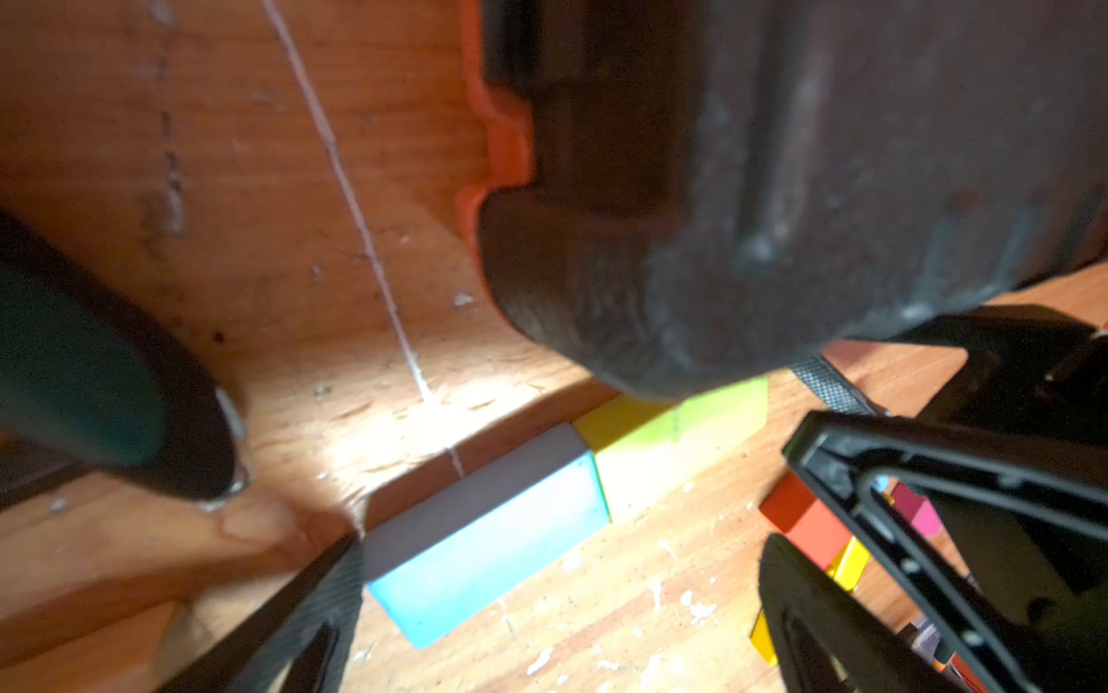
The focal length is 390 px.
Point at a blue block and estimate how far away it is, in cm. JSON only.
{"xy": [452, 554], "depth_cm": 9.0}
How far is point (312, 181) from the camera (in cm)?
6.6
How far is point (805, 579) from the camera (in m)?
0.078
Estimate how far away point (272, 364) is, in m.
0.072
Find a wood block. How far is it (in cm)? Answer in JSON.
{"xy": [655, 443], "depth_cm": 10.8}
